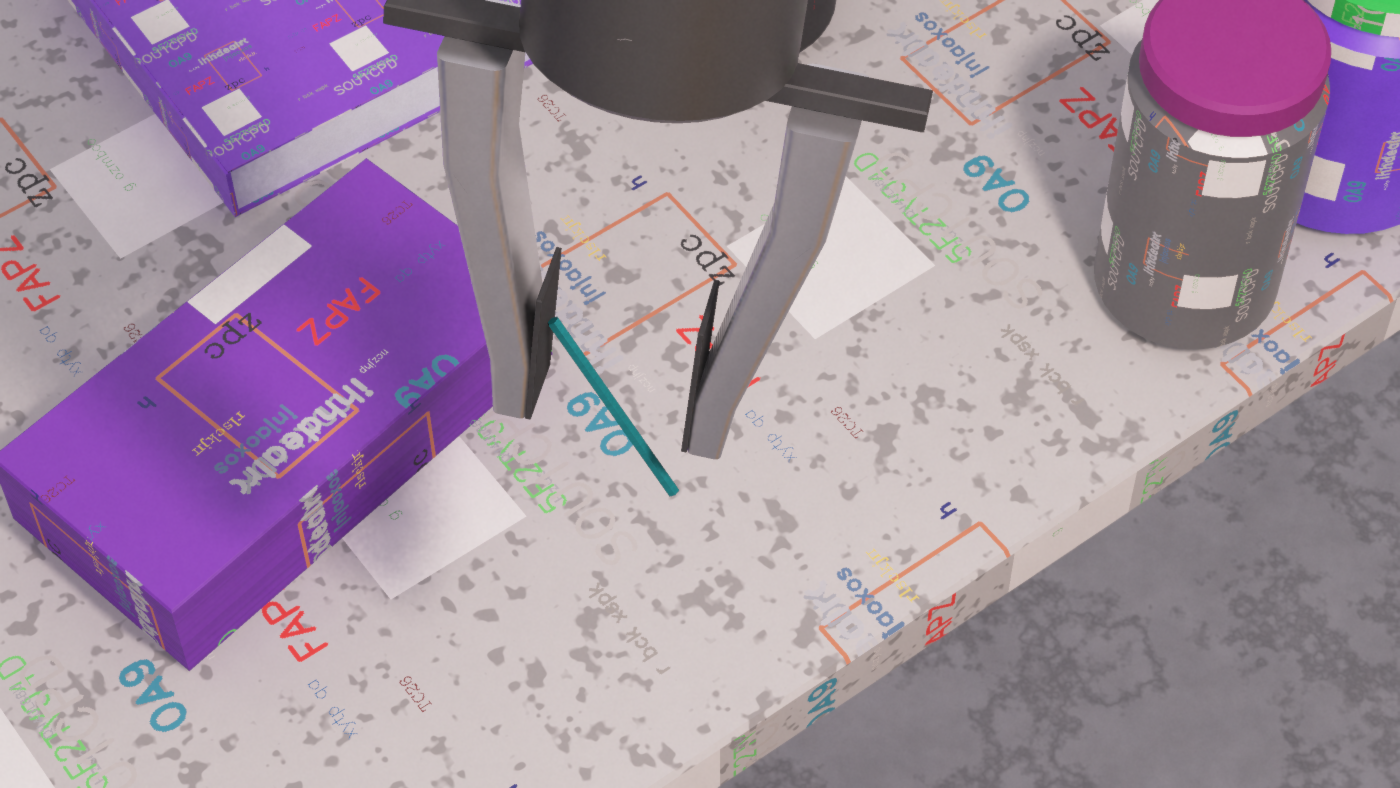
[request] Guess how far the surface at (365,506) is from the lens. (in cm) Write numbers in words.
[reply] Ninety-eight centimetres.
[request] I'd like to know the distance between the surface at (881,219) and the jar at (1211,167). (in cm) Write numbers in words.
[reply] Sixteen centimetres.
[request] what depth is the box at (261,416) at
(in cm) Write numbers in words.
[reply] Ninety-six centimetres.
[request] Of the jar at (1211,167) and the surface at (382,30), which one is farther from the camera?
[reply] The surface at (382,30).
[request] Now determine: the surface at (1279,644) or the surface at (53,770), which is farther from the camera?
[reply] The surface at (1279,644).
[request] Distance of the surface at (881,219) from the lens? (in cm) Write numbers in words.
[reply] One hundred six centimetres.
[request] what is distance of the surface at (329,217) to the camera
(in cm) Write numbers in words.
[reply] One hundred one centimetres.
